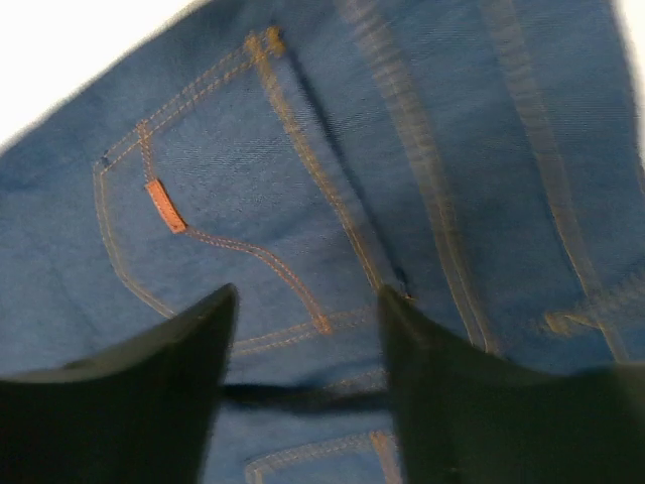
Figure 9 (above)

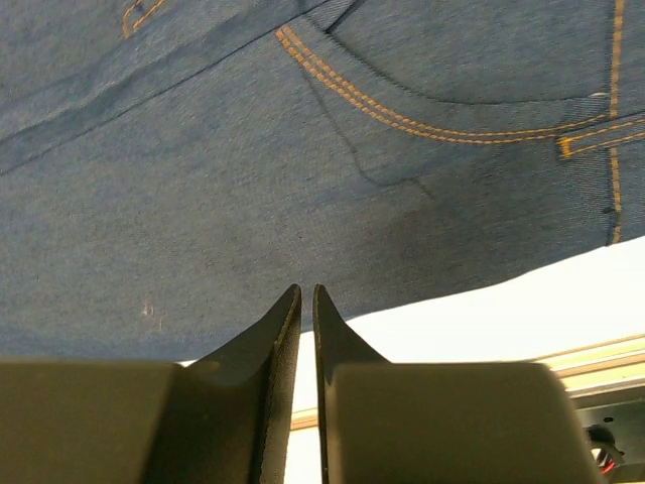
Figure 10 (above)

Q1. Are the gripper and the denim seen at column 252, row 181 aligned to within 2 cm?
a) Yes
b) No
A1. b

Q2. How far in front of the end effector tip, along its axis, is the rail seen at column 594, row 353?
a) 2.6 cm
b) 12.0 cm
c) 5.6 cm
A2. a

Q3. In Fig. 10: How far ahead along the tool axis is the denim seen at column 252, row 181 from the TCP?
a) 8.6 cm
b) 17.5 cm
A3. a

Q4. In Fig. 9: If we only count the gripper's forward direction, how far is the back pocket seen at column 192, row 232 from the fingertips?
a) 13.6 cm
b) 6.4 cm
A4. b

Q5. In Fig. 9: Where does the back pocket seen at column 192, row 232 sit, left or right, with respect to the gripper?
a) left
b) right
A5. a

